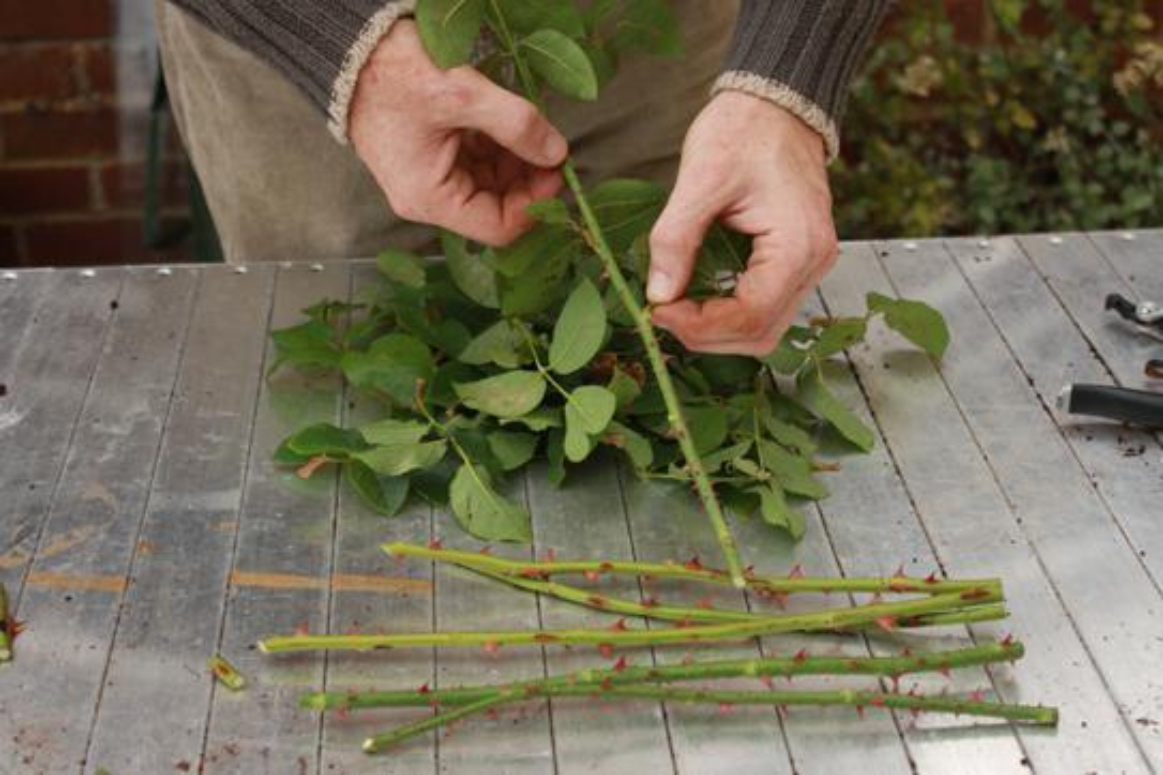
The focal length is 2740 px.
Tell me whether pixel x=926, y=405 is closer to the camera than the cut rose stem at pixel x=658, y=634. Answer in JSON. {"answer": false}
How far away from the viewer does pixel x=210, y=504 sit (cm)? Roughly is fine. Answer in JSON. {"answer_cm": 131}
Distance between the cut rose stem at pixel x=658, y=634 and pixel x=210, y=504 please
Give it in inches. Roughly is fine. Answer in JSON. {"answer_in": 10}
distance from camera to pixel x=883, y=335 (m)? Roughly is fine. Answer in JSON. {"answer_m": 1.48}
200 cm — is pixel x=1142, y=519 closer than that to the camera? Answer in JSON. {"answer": true}
